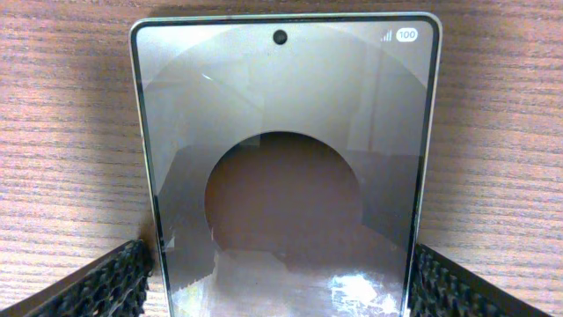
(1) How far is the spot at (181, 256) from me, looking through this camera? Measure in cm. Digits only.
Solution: 8.8
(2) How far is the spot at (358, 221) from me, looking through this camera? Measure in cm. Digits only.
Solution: 8.3
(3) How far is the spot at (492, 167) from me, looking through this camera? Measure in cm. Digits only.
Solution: 8.7
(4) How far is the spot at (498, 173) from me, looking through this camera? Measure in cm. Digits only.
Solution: 8.8
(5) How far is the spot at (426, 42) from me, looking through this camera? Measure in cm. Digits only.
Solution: 7.0
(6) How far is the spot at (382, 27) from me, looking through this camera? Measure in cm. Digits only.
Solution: 6.8
